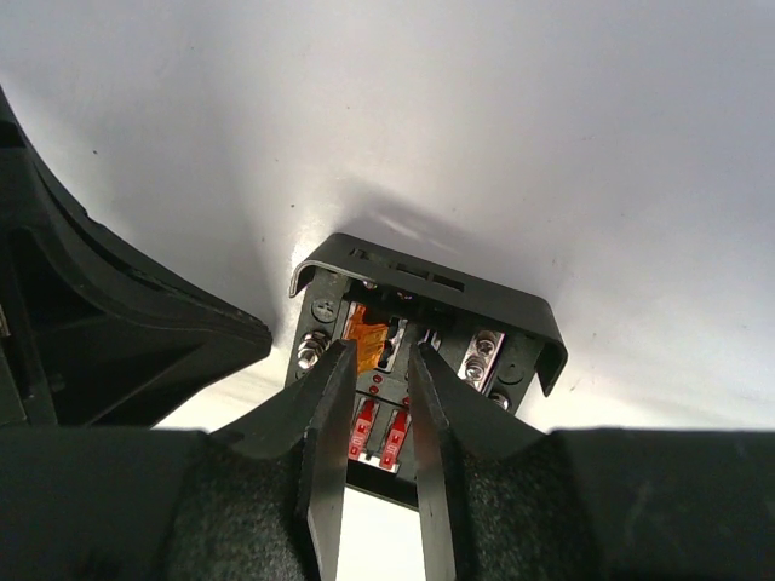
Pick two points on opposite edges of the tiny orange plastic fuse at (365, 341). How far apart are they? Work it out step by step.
Physical size ≈ 1.5 cm
Edge pixels: (344, 333), (383, 349)
Size in the image = √((383 − 344)² + (349 − 333)²) = 42 px
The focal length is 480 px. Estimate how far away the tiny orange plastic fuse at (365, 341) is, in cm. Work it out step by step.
Distance = focal length × physical size ÷ size in the image = 480 × 1.5 ÷ 42 = 17.1 cm
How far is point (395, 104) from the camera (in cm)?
15.3
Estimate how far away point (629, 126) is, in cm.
14.6
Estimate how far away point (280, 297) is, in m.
0.189
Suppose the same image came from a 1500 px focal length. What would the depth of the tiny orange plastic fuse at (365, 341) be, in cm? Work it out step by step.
Distance = focal length × physical size ÷ size in the image = 1500 × 1.5 ÷ 42 = 53.6 cm
